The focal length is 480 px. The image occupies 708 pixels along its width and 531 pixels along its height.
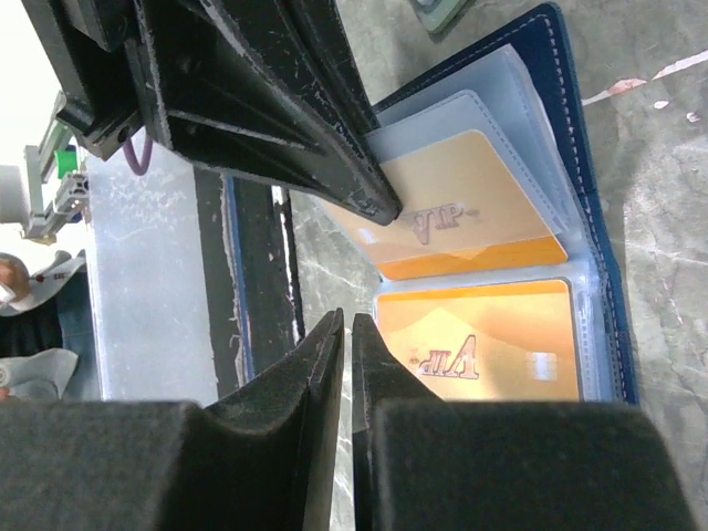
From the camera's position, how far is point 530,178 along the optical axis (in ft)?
0.43

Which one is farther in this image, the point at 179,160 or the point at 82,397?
the point at 82,397

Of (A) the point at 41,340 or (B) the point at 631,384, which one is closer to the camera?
(B) the point at 631,384

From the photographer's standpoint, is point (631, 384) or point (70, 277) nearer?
point (631, 384)

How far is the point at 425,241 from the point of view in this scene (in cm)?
17.2

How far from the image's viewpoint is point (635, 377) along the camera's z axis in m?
0.14

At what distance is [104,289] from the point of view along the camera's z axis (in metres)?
0.64

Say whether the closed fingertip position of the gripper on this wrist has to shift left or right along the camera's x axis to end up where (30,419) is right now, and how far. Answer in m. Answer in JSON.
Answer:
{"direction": "left", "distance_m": 0.020}

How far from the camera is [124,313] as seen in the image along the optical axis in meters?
0.57

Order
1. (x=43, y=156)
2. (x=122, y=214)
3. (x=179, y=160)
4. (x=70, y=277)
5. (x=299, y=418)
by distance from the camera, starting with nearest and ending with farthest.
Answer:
1. (x=299, y=418)
2. (x=179, y=160)
3. (x=122, y=214)
4. (x=43, y=156)
5. (x=70, y=277)

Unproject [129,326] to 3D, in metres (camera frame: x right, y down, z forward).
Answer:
(-0.258, 0.071, 0.558)

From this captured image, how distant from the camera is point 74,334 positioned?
979 millimetres

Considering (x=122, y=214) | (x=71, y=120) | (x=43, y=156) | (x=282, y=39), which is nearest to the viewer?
(x=282, y=39)

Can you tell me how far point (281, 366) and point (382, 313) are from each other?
0.11 m

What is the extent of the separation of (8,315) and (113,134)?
1.03 metres

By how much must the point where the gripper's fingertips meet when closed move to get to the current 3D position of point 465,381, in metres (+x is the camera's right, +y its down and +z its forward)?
(0.042, 0.023, 0.020)

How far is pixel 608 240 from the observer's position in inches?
5.60

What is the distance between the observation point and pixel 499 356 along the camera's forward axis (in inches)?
6.24

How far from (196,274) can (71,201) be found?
43.7 cm

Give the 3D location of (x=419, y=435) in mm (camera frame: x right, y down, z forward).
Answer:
(4, 11, 32)

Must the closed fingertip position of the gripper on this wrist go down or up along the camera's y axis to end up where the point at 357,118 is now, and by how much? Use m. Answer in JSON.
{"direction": "up", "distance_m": 0.063}

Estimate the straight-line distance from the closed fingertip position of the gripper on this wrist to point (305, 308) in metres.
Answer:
0.13

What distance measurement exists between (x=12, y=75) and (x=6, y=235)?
5.851 feet

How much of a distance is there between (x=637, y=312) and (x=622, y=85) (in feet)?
0.22

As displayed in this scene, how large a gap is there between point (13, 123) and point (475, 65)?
2.72 m

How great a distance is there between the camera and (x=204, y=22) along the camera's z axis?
0.13m

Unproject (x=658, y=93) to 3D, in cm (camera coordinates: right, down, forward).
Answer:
(8.6, -4.8, 13.2)
